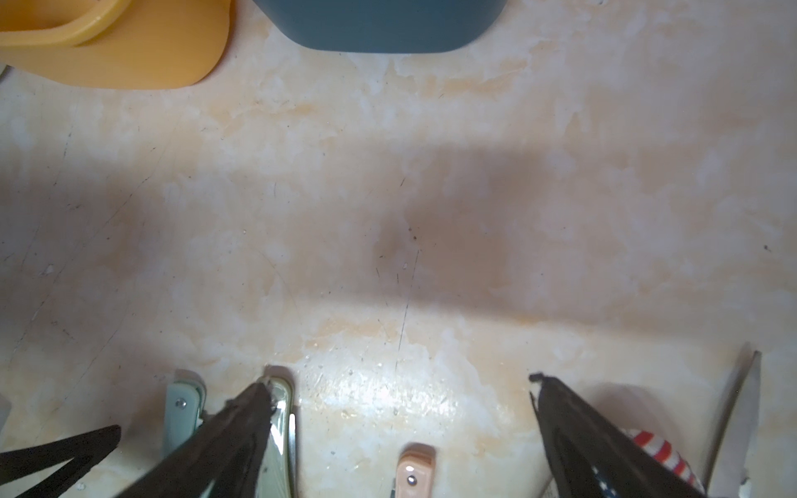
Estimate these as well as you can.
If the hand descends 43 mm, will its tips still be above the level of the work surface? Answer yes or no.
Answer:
yes
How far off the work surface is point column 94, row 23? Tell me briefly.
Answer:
Its height is 66 mm.
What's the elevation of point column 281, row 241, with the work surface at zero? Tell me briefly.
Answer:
It's 0 mm up.
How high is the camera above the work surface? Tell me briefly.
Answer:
The camera is at 170 mm.
